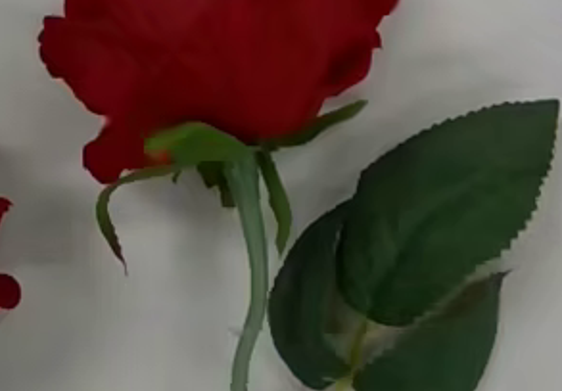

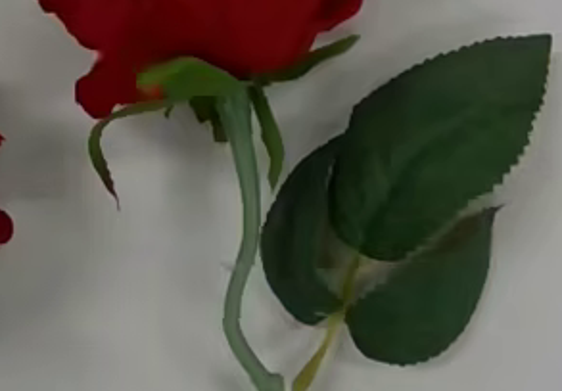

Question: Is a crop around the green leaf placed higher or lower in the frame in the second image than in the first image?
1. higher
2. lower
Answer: 1

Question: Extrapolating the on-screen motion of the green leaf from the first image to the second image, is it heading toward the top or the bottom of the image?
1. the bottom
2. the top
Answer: 2

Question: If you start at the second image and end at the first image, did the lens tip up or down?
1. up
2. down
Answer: 1

